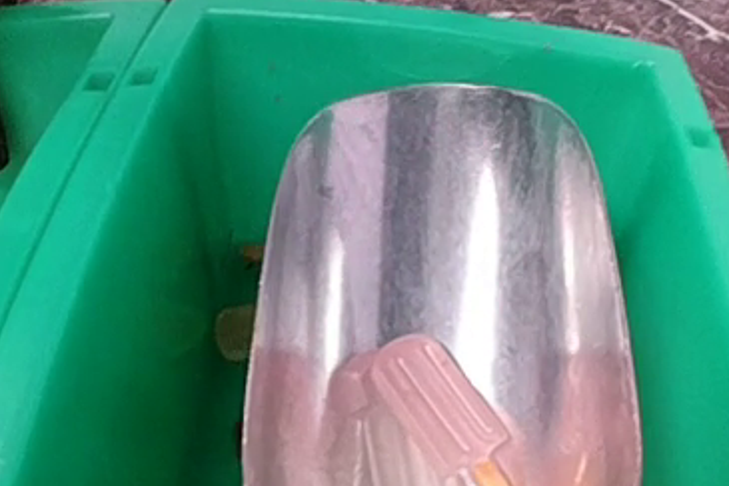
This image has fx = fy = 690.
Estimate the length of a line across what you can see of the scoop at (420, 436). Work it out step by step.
Physical size ≈ 5.9 cm
Edges: (244, 436), (640, 436)
Size in pixels = 640 - 244 = 396 px
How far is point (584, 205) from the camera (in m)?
0.12
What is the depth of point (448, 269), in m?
0.11
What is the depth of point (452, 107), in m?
0.13
